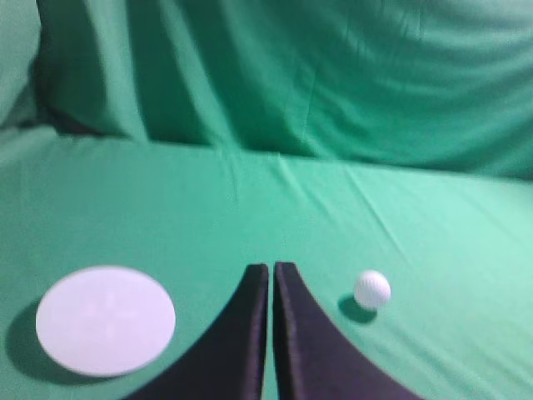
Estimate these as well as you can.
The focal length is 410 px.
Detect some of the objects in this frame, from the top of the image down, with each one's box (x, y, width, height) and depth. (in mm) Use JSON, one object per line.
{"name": "green cloth", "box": [37, 0, 496, 178], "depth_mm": 794}
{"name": "green cloth", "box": [0, 0, 41, 128], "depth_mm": 579}
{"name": "green cloth", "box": [0, 128, 533, 272], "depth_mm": 540}
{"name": "white plate", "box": [36, 266, 140, 111], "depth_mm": 374}
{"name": "white ball", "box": [355, 270, 36, 40], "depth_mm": 438}

